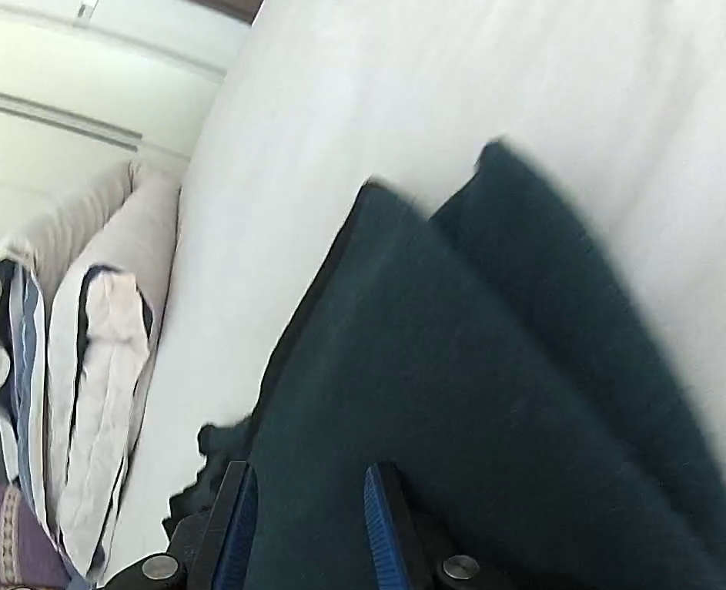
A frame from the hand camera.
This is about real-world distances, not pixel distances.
What's the as-the-crow-flies distance from pixel 195,192 to pixel 56,389? Reply in plain English.
The straight-line distance between pixel 195,192 and pixel 56,389 is 0.417 m.
Next: pixel 124,8 or pixel 116,420, which is closer to the camera? Reply in plain English.
For pixel 124,8 versus pixel 116,420, closer to the camera is pixel 116,420.
Estimate the distance between the camera and pixel 195,192. Reply in plain English.
From the viewpoint of this photo, pixel 195,192 is 0.793 m away.
So how far away from us is pixel 644,115 in this picture? Reply in plain English.
By my estimate, pixel 644,115 is 0.098 m from the camera.
Compute the depth of pixel 56,389 in camera coordinates. Reply in plain English.
The depth of pixel 56,389 is 0.641 m.
